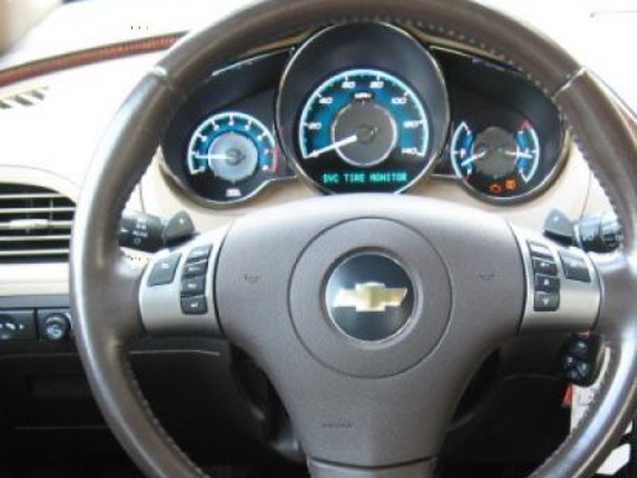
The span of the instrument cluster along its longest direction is thirty centimetres.
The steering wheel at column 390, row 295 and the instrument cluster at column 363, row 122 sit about twenty-one centimetres from each other.
